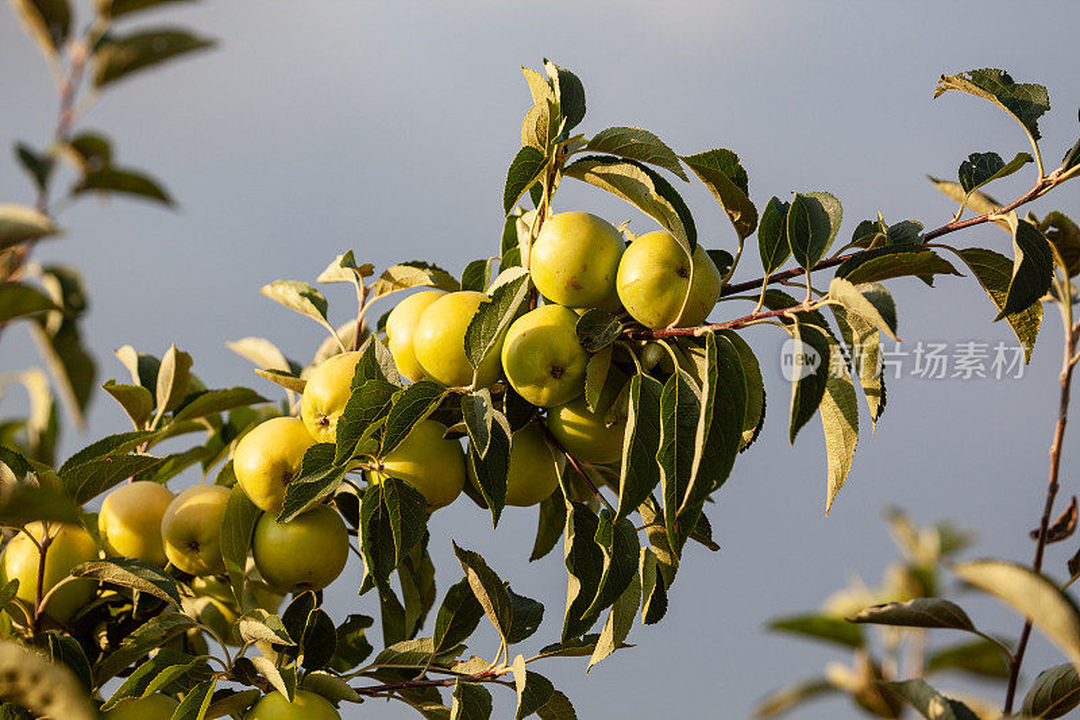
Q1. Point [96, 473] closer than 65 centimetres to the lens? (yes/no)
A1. No

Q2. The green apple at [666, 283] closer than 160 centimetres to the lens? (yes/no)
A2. Yes

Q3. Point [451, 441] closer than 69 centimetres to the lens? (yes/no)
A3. No

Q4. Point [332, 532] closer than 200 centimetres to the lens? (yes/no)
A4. Yes

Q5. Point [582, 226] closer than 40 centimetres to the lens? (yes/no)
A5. No

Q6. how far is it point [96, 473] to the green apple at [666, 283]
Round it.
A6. Roughly 42 centimetres

